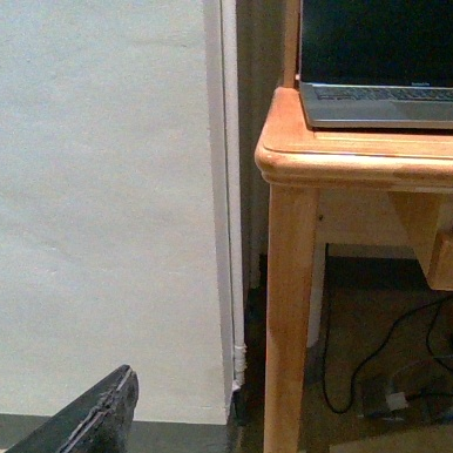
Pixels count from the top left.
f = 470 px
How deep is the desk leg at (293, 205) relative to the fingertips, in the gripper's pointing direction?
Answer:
Roughly 270 mm
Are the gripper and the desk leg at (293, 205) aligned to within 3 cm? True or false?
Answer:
False
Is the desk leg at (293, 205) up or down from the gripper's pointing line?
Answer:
Down
